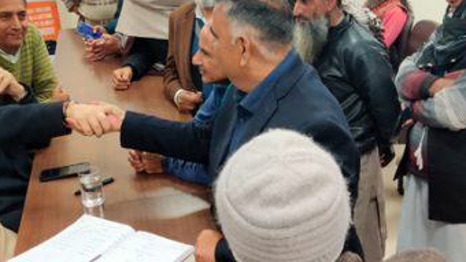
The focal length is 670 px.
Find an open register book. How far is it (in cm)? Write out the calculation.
Position in the image: (106, 255)
Edges: (7, 261), (188, 255)
Size in the image = √((188 − 7)² + (261 − 255)²) = 181 px
Physical size ≈ 42.5 cm
Distance from the camera = focal length × physical size ÷ size in the image = 670 × 42.5 ÷ 181 = 157.3 cm
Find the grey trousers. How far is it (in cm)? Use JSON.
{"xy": [458, 248], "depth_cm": 207.1}
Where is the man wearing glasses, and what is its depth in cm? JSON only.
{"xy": [193, 18], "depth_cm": 248.7}
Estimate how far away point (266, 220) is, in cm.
91.2
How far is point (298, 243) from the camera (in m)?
0.925
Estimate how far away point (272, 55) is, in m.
1.638
